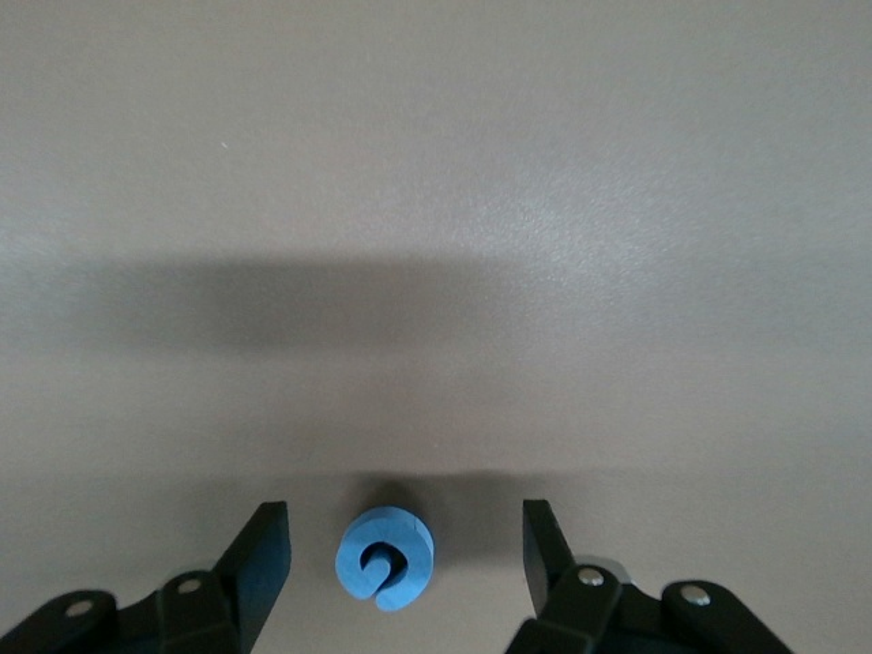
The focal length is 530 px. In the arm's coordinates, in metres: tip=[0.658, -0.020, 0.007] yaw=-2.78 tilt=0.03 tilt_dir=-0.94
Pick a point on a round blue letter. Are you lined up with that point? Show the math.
Round blue letter: at (386, 557)
Where the gripper would land: (406, 508)
Offset right in the image ≈ -0.006 m
Offset up in the image ≈ -0.016 m
Image right, in the arm's axes = (cos(yaw), sin(yaw)) = (cos(-2.78), sin(-2.78)) = (-0.935, -0.354)
Image up, in the arm's axes = (-sin(yaw), cos(yaw)) = (0.354, -0.935)
Move = offset right * image right + offset up * image up = -0.006 * (-0.935, -0.354) + (-0.016) * (0.354, -0.935) = (0.000, 0.017) m
New position = tip + move = (0.658, -0.020) + (0.000, 0.017) = (0.658, -0.003) m
Length of the move = sqrt(0.000^2 + 0.017^2) = 0.017 m
Lined up (within 0.02 m)? 0.017 < 0.02, so yes
